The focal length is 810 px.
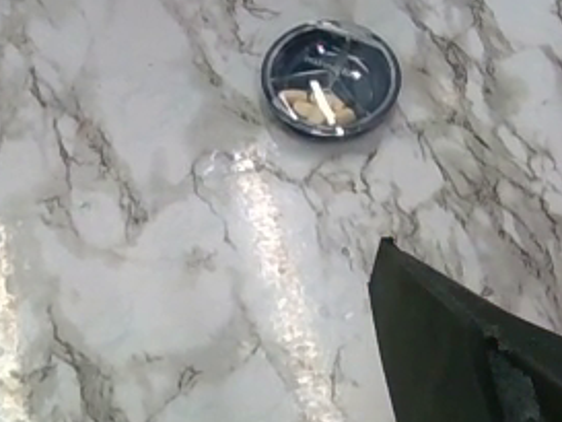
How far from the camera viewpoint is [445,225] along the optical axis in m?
0.427

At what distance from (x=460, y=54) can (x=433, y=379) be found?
0.379 metres

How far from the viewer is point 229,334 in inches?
15.74

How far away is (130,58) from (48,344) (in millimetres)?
176

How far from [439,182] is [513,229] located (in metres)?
0.043

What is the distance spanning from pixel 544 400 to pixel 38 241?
36.5 cm

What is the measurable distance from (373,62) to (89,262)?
0.188m

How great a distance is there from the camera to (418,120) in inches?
17.90

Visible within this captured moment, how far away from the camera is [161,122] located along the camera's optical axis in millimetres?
451

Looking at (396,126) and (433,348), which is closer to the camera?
(433,348)

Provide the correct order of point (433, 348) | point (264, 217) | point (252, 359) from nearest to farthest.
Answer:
point (433, 348) < point (252, 359) < point (264, 217)

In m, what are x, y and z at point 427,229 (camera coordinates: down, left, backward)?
(0.009, -0.073, -0.426)

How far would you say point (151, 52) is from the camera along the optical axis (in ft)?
1.548

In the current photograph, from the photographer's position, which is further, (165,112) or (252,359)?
(165,112)

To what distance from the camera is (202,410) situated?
0.383 meters

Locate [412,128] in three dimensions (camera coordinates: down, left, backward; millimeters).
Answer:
(-45, -70, -452)

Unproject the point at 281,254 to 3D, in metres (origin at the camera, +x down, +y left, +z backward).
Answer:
(0.022, 0.001, -0.418)

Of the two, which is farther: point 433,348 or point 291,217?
point 291,217

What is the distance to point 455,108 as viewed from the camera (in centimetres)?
45.8

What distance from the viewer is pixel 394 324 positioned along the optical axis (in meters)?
0.141

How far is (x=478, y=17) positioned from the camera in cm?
48.6

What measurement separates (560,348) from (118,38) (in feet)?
1.357

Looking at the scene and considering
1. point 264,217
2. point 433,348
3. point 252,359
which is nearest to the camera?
point 433,348
